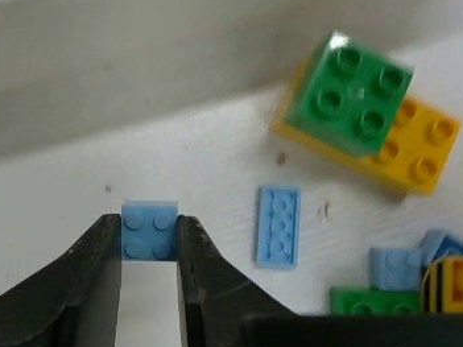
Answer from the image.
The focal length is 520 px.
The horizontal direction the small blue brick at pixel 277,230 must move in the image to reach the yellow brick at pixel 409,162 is right.
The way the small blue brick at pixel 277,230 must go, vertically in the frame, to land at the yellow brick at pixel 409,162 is up.
